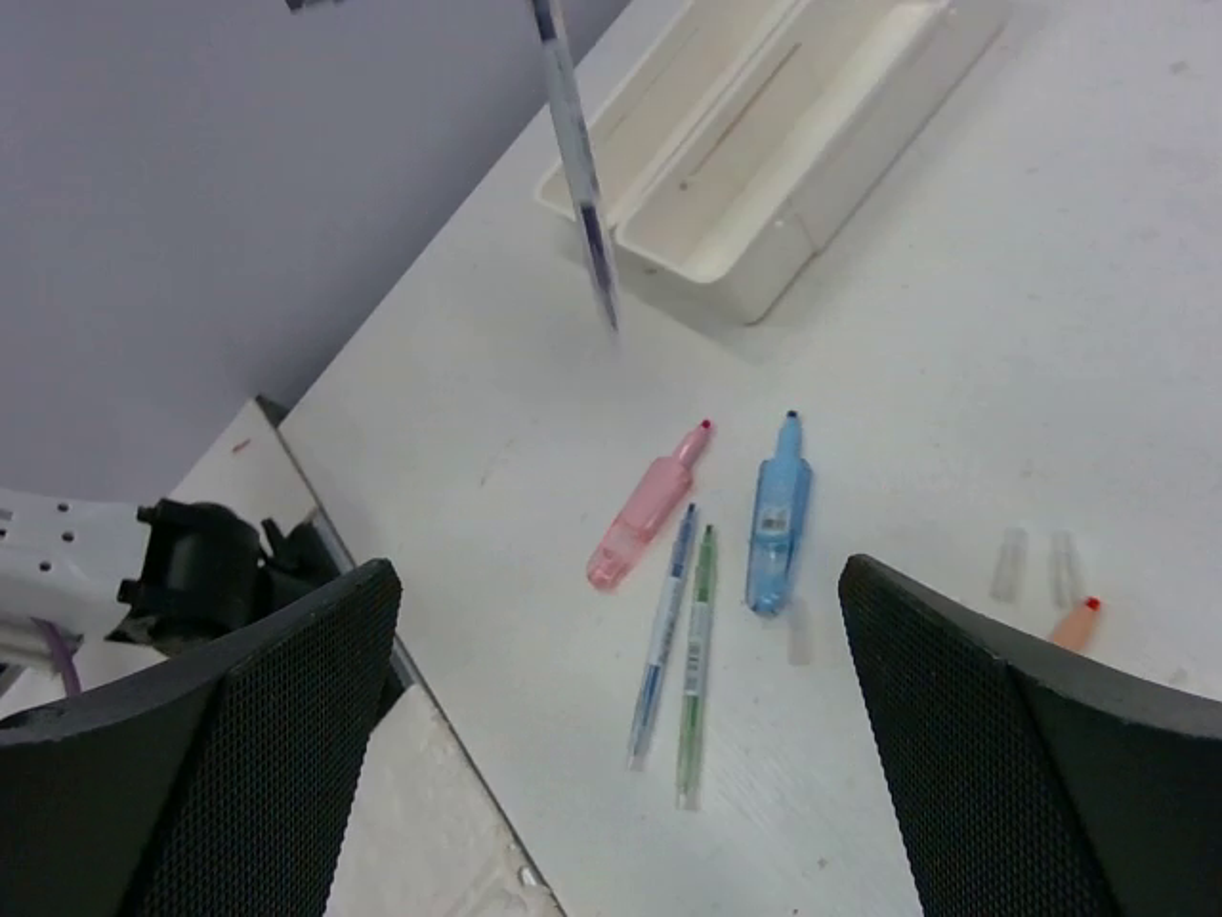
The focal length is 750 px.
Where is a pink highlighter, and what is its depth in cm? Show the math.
Location: (663, 486)
Edges: (596, 587), (707, 420)
Size in the image = sqrt((707 - 596)^2 + (587 - 420)^2) = 201 px
Real size: about 11.6 cm
Depth = focal length * real size / size in the image = 750 * 11.6 / 201 = 43.3 cm
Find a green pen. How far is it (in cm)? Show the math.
Location: (707, 564)
Edges: (685, 809), (708, 525)
Size in the image = sqrt((708 - 685)^2 + (809 - 525)^2) = 285 px
Real size: about 14.4 cm
Depth = focal length * real size / size in the image = 750 * 14.4 / 285 = 37.9 cm
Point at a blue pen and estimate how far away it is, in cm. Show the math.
Location: (783, 488)
Edges: (754, 509), (805, 518)
Size in the image = sqrt((805 - 754)^2 + (518 - 509)^2) = 52 px
Real size: about 2.6 cm
Depth = focal length * real size / size in the image = 750 * 2.6 / 52 = 37.5 cm
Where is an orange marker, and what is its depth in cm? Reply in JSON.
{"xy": [1075, 629], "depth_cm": 30.7}
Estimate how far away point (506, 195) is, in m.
0.660
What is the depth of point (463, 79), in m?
0.676
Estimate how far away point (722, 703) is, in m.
0.374
